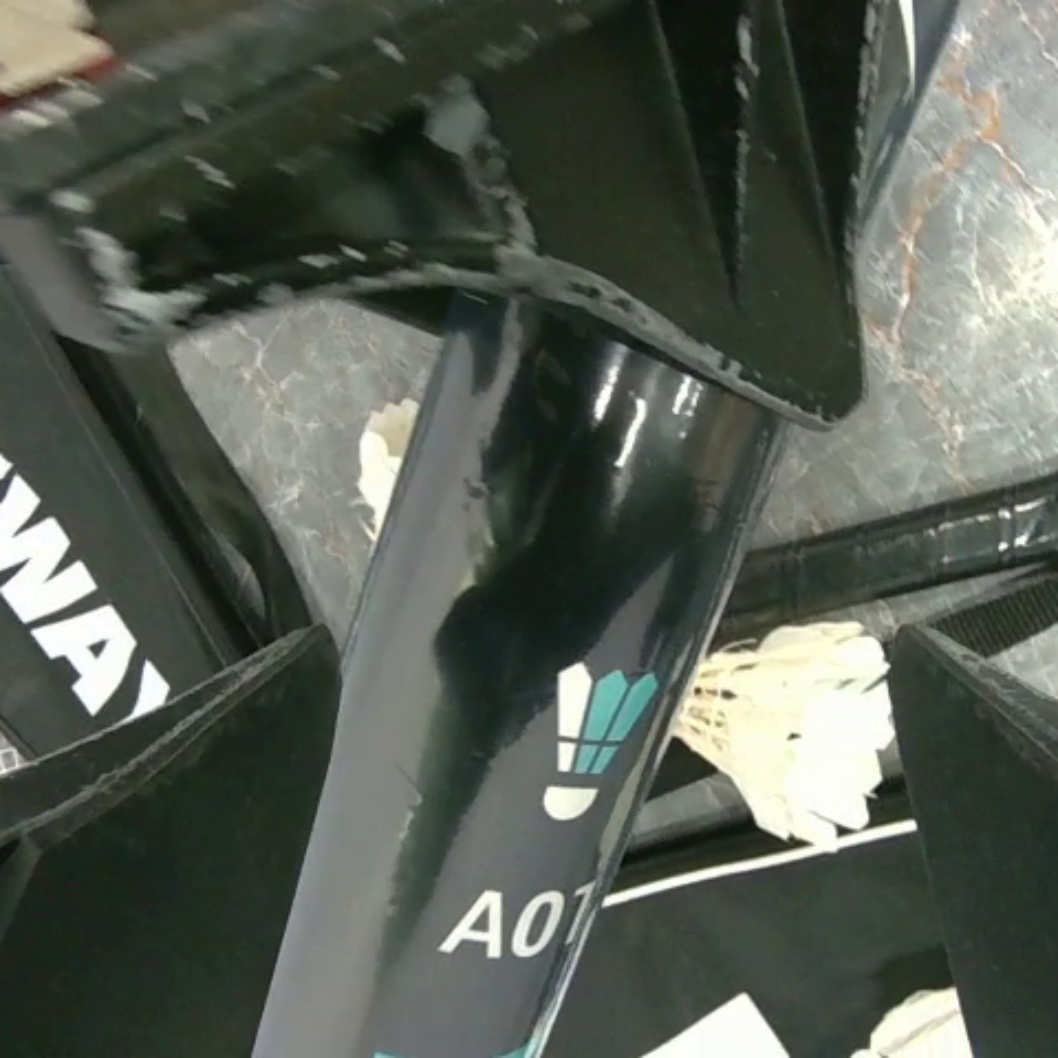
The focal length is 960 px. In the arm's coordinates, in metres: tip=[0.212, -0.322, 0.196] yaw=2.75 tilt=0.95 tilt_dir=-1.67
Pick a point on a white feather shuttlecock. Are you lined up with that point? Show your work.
White feather shuttlecock: pixel (783, 717)
Where the gripper would land, going straight down: (613, 651)
Offset right in the picture ≈ -0.004 m
Offset up in the picture ≈ -0.034 m
Picture right, in the arm's axes = (cos(yaw), sin(yaw)) = (cos(2.75), sin(2.75)) = (-0.924, 0.382)
Picture up, in the arm's axes = (-sin(yaw), cos(yaw)) = (-0.382, -0.924)
Move = offset right × picture right + offset up × picture up = -0.004 × (-0.924, 0.382) + (-0.034) × (-0.382, -0.924) = (0.017, 0.030) m
Target = tip + move = (0.212, -0.322) + (0.017, 0.030) = (0.229, -0.292) m
Length of the move = √(0.017² + 0.030²) = 0.034 m
Lined up (within 0.02 m)? 0.034 ≥ 0.02, so no
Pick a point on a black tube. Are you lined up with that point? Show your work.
Black tube: pixel (587, 463)
Where the gripper would land, going straight down: (613, 651)
Offset right in the picture ≈ 0.001 m
Offset up in the picture ≈ 0.029 m
Picture right, in the arm's axes = (cos(yaw), sin(yaw)) = (cos(2.75), sin(2.75)) = (-0.924, 0.382)
Picture up, in the arm's axes = (-sin(yaw), cos(yaw)) = (-0.382, -0.924)
Move = offset right × picture right + offset up × picture up = 0.001 × (-0.924, 0.382) + 0.029 × (-0.382, -0.924) = (-0.012, -0.026) m
Target = tip + move = (0.212, -0.322) + (-0.012, -0.026) = (0.200, -0.348) m
Length of the move = √((-0.012)² + (-0.026)²) = 0.029 m
Lined up (within 0.02 m)? 0.029 ≥ 0.02, so no
